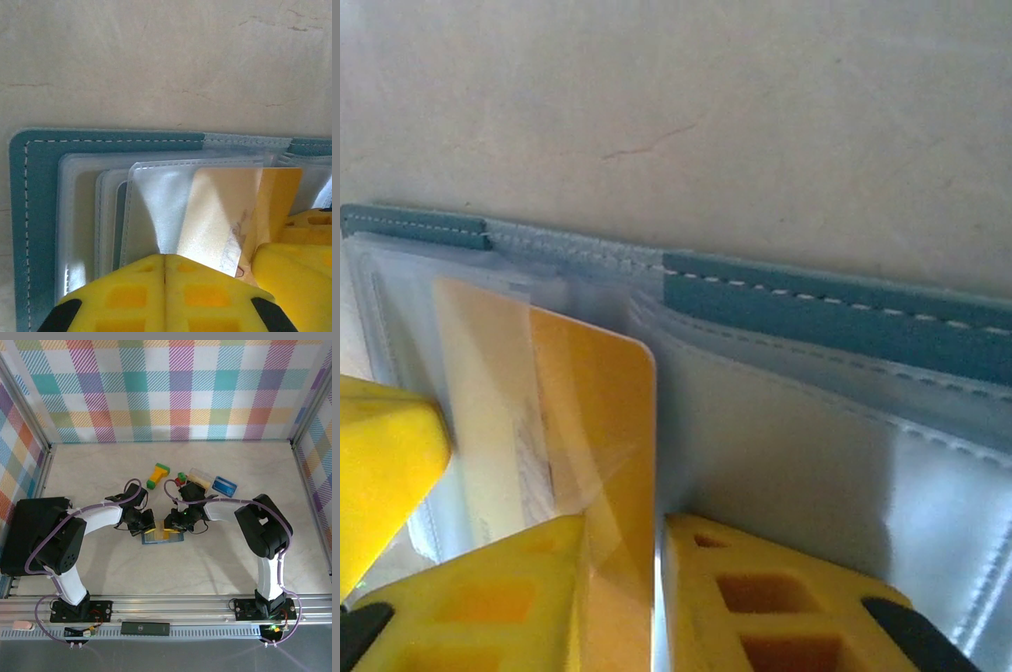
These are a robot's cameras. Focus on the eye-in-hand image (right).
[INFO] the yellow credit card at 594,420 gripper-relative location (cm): left by 0.5, up by 2.2 and forward by 0.5
